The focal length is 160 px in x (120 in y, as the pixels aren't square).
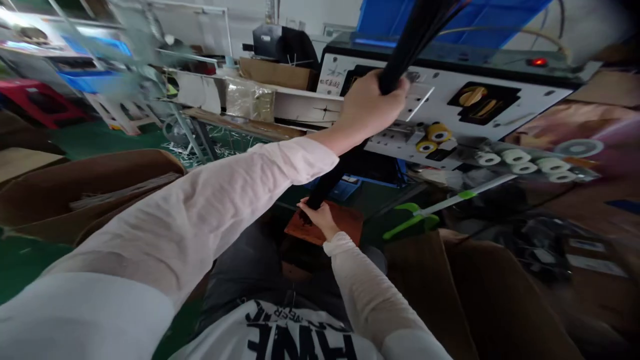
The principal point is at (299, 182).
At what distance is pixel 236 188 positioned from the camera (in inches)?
5.83

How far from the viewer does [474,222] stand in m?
1.261

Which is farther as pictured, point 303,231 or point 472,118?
point 303,231

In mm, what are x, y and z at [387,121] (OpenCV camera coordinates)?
(93, -85, 165)

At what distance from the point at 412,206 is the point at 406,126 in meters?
1.064

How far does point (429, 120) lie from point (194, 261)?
51.9 cm

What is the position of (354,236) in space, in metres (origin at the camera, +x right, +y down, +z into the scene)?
(0.193, 0.254, 0.552)

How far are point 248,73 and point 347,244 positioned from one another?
658mm

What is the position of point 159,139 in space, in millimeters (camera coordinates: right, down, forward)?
(-1640, -652, 1839)

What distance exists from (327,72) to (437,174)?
0.514 m

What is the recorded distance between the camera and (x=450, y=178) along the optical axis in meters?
1.389

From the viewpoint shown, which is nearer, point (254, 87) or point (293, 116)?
point (254, 87)

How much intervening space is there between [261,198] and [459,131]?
46.9 cm

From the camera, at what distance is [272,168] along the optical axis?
0.512 ft

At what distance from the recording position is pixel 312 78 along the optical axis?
40.5 cm

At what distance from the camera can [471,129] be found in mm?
340

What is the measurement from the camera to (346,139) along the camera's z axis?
0.164 meters

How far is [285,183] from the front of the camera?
0.558 feet

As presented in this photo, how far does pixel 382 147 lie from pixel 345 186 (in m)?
0.779

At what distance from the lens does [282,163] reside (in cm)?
15.6
